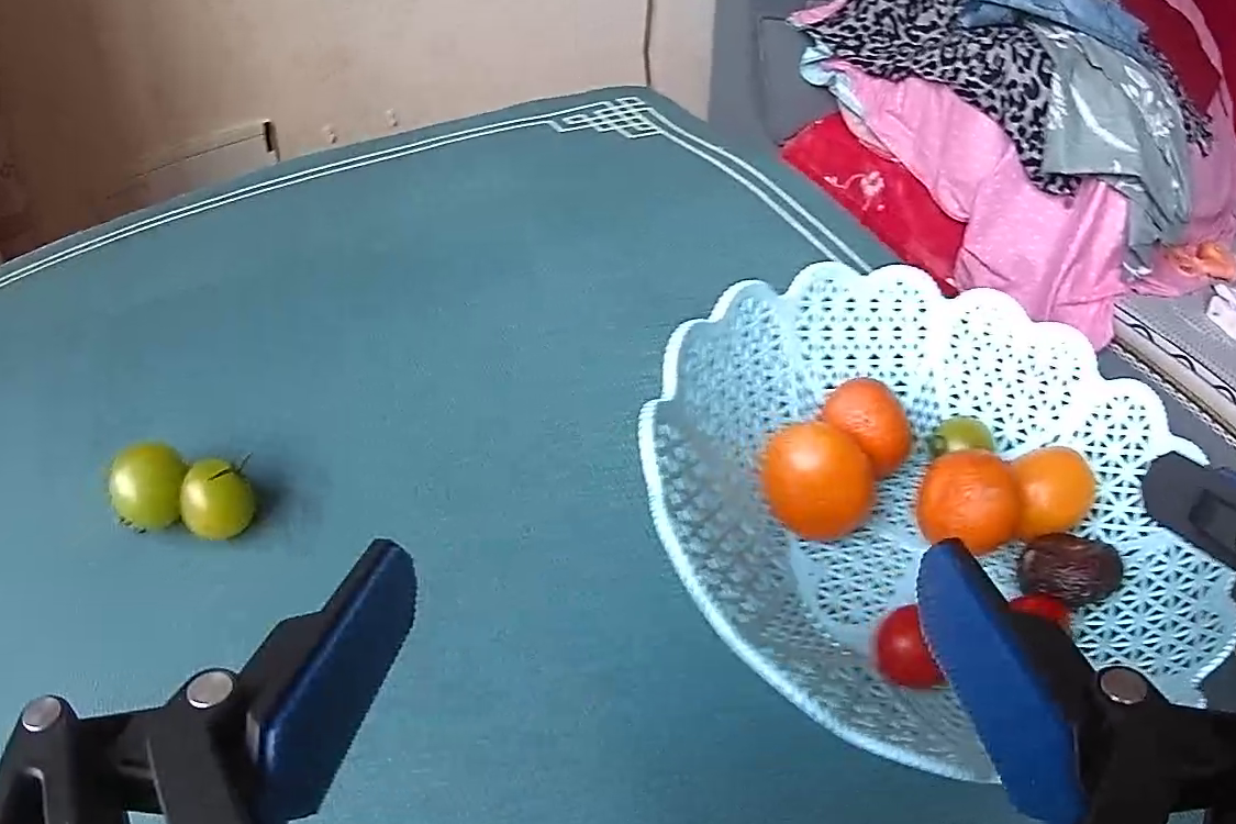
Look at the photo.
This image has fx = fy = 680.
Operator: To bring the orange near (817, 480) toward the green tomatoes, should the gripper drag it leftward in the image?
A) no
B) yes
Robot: B)
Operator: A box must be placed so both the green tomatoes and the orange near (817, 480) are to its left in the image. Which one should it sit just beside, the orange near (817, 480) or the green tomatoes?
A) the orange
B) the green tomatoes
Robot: A)
